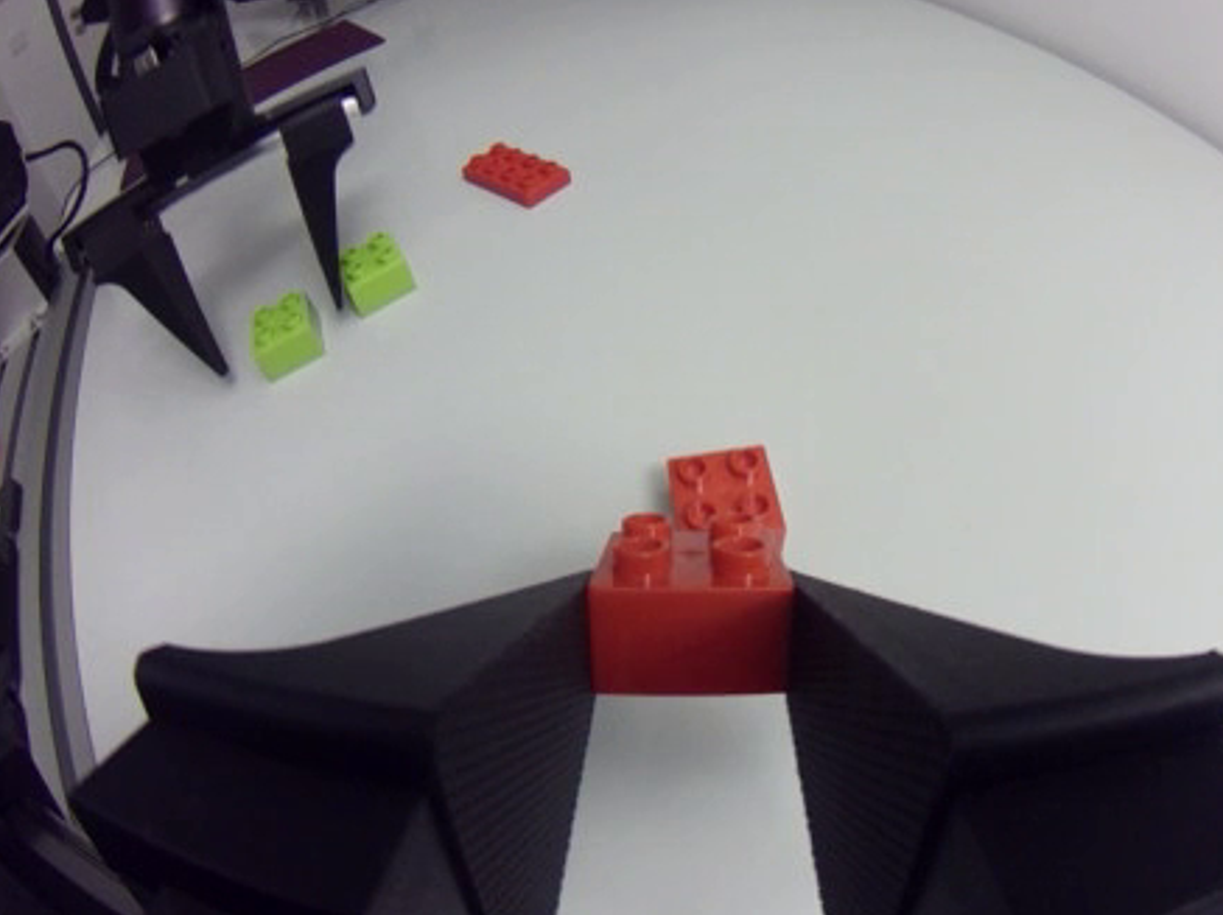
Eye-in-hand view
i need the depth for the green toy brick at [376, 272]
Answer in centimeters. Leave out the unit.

26

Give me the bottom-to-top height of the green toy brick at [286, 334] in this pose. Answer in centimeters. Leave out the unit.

2

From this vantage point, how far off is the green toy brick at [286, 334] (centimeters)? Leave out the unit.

24

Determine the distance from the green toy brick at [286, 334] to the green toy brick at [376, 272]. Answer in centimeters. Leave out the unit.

5

